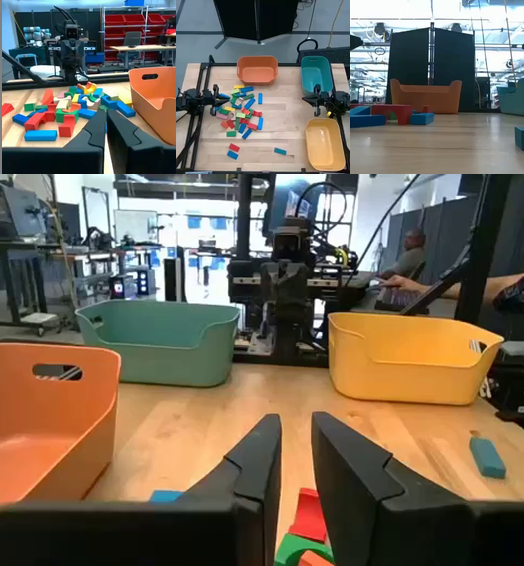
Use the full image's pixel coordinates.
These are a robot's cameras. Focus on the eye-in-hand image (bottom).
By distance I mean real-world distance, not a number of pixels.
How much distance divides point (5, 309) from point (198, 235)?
8.073 feet

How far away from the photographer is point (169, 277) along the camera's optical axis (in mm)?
2880

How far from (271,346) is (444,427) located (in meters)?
0.404

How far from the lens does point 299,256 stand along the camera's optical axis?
60.2cm

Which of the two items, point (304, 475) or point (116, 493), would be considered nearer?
point (116, 493)

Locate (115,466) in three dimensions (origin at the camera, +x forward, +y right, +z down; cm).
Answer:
(38.4, -16.1, 10.6)

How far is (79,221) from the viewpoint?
4346 millimetres

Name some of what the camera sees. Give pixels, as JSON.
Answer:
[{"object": "yellow bin", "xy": [412, 360]}]

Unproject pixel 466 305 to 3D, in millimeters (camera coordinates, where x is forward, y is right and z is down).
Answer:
(766, 447, -142)

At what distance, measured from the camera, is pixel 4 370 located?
39.2cm

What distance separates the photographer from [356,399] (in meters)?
0.601

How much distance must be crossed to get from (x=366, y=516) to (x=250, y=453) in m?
0.027

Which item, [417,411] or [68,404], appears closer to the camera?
[68,404]

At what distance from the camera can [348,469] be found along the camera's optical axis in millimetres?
72

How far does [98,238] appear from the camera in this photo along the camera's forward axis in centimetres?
426.4

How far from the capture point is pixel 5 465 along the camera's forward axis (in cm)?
37.0

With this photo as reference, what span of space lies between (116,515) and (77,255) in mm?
4677

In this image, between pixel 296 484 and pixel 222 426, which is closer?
pixel 296 484
